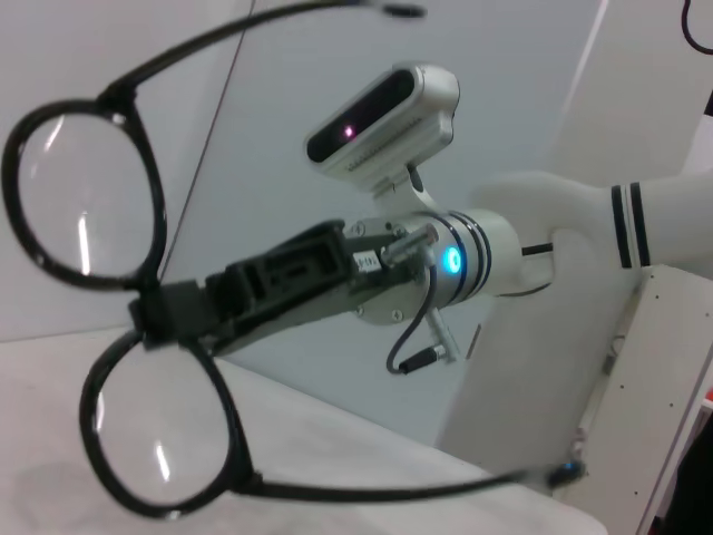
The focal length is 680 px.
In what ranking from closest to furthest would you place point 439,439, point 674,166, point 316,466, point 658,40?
point 316,466 < point 439,439 < point 658,40 < point 674,166

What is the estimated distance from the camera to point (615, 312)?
1.724m

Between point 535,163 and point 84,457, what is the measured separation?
53.6 centimetres

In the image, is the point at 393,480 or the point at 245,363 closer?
the point at 393,480

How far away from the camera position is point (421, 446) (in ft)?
2.515

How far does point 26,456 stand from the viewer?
0.439 m

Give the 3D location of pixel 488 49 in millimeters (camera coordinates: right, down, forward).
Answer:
(154, -244, 755)

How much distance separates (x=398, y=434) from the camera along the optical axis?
2.559 feet

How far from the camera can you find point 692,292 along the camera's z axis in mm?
1679

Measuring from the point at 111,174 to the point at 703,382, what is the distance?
5.047 ft

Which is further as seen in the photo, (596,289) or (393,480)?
(596,289)

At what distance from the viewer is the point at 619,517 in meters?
1.717

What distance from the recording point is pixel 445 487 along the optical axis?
66.0 cm

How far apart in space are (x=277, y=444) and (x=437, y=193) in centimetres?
33.1

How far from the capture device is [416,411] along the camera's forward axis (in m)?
0.778

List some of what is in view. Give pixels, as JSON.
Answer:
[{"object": "glasses", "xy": [84, 191]}]

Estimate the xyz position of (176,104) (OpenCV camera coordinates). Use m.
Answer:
(-0.187, -0.180, 0.739)

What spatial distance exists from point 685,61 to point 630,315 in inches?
24.54
